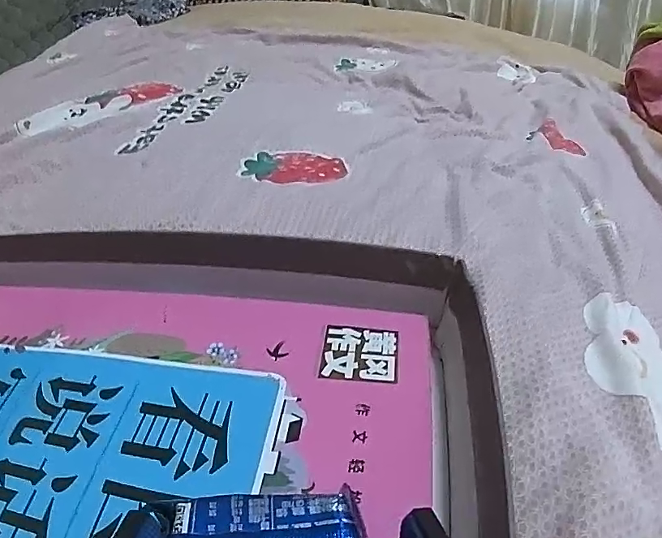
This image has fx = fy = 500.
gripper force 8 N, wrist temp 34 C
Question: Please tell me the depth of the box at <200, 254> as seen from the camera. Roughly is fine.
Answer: around 236 mm

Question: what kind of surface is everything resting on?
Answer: a bed with printed bedding

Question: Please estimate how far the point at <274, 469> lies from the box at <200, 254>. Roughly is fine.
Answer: around 118 mm

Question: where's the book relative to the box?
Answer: The pink book is inside the box.

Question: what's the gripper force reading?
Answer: The gripper force is 8 N.

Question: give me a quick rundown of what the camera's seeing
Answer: An open box with a dark rim sits on pale pink bedding with strawberry and white cartoon prints. Inside it is a pink book with Chinese writing and a blue panel on its cover. A shiny blue packet is at the bottom edge of the view, between the dark gripper tips.

